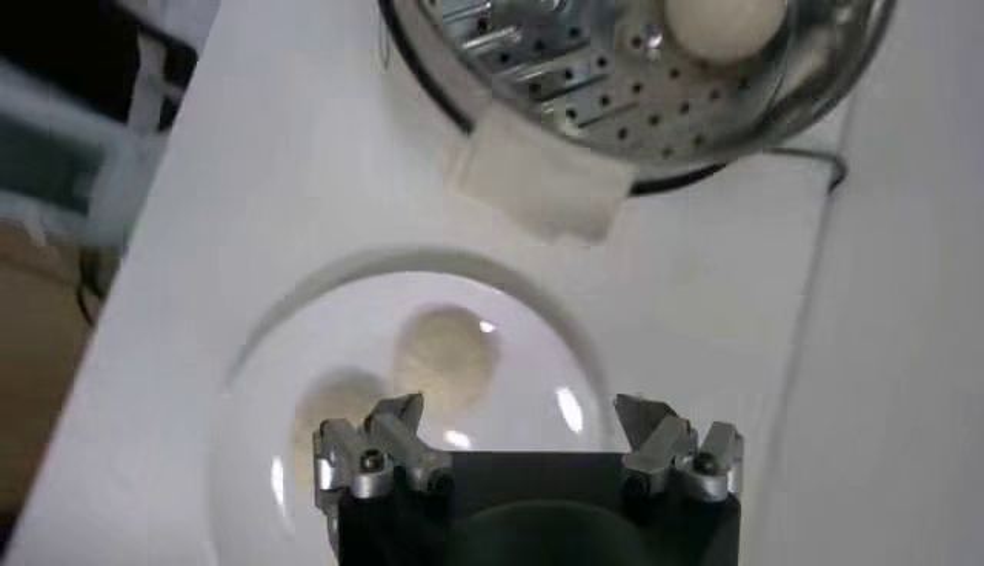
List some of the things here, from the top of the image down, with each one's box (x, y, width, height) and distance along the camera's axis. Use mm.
white cloth: [449, 105, 186, 136]; 247 mm
white plate: [208, 272, 399, 294]; 433 mm

